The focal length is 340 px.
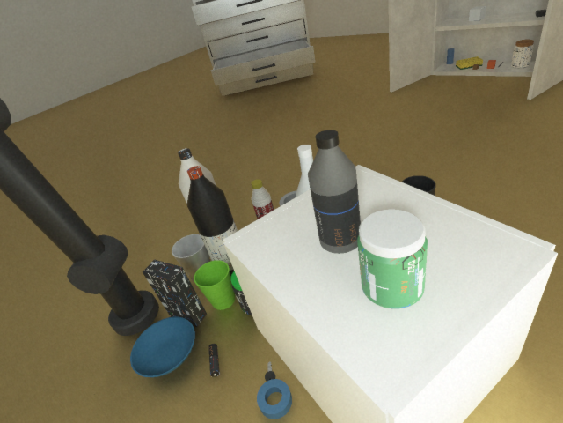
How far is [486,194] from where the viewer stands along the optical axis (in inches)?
37.76

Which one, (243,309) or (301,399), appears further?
(243,309)

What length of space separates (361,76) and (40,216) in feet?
5.966

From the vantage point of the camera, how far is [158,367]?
0.725 meters

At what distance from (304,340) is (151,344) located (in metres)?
0.458

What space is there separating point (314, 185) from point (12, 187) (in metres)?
0.527

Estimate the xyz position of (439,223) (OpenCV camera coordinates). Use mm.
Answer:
(248, 19, 539)

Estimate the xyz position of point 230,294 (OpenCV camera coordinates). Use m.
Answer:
(-0.121, 0.195, 0.805)

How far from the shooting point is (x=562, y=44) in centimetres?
130.2

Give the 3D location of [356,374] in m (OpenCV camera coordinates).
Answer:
(0.083, 0.179, 0.377)

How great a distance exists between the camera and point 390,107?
1565mm

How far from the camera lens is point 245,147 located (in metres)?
1.529

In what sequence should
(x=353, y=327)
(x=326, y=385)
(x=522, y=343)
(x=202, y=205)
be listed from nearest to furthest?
(x=353, y=327)
(x=326, y=385)
(x=522, y=343)
(x=202, y=205)

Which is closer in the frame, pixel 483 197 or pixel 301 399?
pixel 301 399

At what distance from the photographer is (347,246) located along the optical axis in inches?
20.53

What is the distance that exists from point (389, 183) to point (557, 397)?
0.430 metres

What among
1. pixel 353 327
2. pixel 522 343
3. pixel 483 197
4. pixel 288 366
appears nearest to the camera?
pixel 353 327

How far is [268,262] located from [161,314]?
0.444 meters

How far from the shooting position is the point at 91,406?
2.263 ft

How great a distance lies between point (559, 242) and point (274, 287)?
2.293 ft

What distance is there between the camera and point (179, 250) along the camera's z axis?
2.939 feet

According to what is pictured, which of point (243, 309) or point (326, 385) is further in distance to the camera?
point (243, 309)

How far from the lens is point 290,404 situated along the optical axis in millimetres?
611
